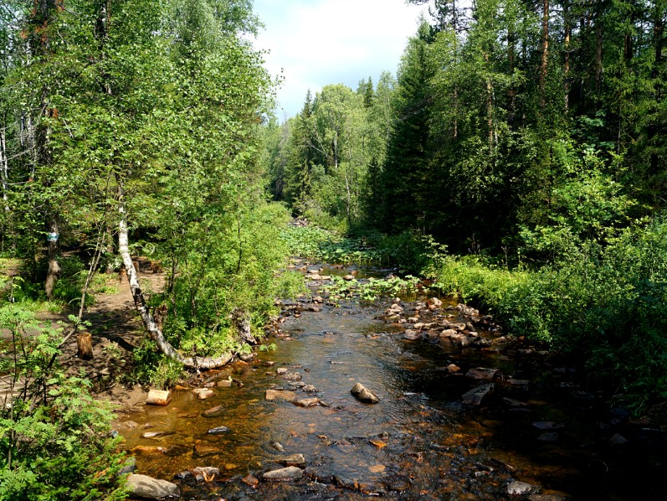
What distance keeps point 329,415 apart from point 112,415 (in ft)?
15.3

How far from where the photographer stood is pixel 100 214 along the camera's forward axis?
802 centimetres

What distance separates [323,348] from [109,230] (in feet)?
24.7

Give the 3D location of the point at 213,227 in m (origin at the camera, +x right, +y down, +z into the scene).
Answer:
(-3.03, -0.58, 10.20)

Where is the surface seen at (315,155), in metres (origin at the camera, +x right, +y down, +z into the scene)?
(-3.20, -17.37, 73.52)

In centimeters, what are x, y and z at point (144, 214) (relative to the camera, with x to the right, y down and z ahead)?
(-408, -79, 871)

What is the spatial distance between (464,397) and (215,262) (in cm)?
725

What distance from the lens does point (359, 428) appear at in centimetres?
833

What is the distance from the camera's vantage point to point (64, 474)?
16.2 ft

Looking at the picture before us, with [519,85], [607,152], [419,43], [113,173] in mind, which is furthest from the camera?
[419,43]

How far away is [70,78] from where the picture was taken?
10035 mm

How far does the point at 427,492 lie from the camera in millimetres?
6367

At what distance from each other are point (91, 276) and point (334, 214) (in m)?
55.4

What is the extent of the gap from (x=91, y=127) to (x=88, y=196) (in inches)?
54.7

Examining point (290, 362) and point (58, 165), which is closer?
point (58, 165)

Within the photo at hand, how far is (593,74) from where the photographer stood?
78.3 ft

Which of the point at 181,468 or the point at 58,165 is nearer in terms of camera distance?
the point at 181,468

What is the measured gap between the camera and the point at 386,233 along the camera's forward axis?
126 feet

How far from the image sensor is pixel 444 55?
82.9 ft

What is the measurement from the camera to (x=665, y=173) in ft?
55.8

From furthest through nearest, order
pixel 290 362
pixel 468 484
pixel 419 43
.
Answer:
pixel 419 43, pixel 290 362, pixel 468 484

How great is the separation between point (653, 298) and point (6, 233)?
2159 cm

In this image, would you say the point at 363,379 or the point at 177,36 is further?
the point at 177,36
